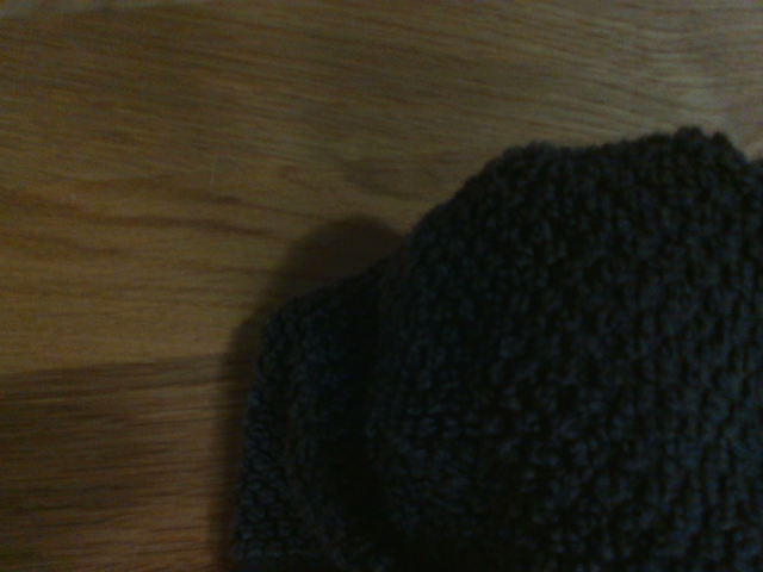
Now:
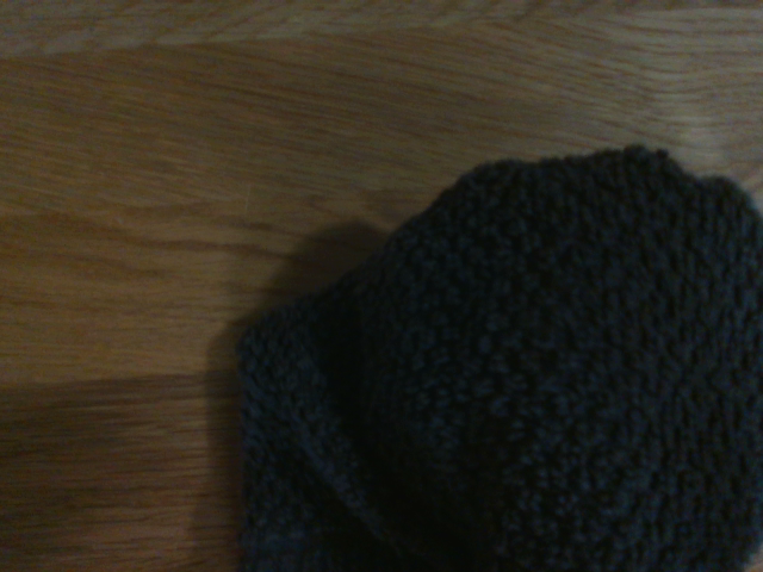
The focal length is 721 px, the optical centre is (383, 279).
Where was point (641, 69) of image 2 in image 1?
[638, 28]
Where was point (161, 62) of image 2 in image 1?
[118, 25]
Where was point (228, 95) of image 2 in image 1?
[191, 60]
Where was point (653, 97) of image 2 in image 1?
[652, 56]
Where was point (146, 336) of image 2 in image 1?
[101, 322]
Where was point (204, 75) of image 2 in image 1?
[165, 39]
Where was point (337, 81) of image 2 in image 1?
[311, 43]
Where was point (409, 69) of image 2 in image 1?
[388, 30]
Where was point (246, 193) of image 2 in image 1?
[212, 165]
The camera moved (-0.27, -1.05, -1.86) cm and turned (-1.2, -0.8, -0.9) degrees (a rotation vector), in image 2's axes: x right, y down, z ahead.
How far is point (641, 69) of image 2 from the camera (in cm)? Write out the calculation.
Same point in image 1: (638, 28)
Lens distortion: small
With the camera's turn undone = (638, 28) rotated by (1.2, 0.8, 0.9) degrees = (655, 14)
Shift in y = 14 - 69 = -55 px
Pixels from centre = 14 - 279 = -265 px
Depth = (focal length * move down - pixels from centre * move ahead) / shift = (721 * (-1.05) - (-265) * (-1.86)) / (-55) = (-757.05 - 492.9) / (-55) = -1249.95 / (-55) = 22.7 cm
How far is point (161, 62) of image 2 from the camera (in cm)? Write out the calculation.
Same point in image 1: (118, 25)
Lens distortion: small
With the camera's turn undone = (118, 25) rotated by (1.2, 0.8, 0.9) degrees = (132, 5)
Shift in y = 5 - 62 = -57 px
Pixels from centre = 5 - 279 = -274 px
Depth = (focal length * move down - pixels from centre * move ahead) / shift = (721 * (-1.05) - (-274) * (-1.86)) / (-57) = (-757.05 - 509.64) / (-57) = -1266.69 / (-57) = 22.2 cm
